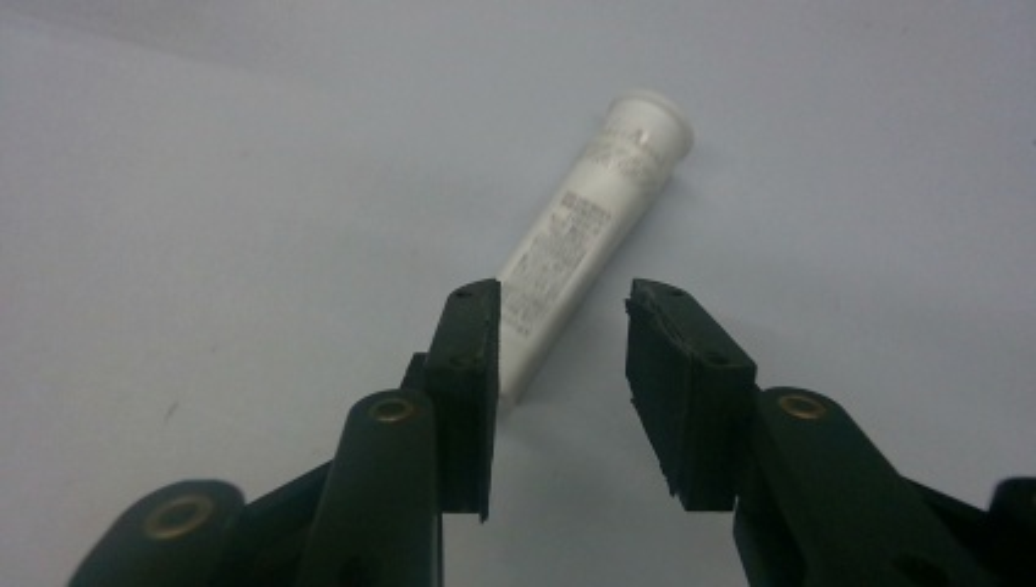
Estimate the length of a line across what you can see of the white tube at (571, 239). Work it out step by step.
True span ~ 2.4 cm
Opposite edges: (539, 217), (607, 264)
Apparent span = sqrt((607 - 539)**2 + (264 - 217)**2) = 83 px
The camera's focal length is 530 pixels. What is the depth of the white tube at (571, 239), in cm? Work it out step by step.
Distance = focal length * true span / apparent span = 530 * 2.4 / 83 = 15.3 cm
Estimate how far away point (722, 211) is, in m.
0.157
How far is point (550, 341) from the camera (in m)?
0.144
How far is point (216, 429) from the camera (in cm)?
13.9
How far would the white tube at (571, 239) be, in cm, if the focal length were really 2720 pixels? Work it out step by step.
Distance = focal length * true span / apparent span = 2720 * 2.4 / 83 = 78.7 cm
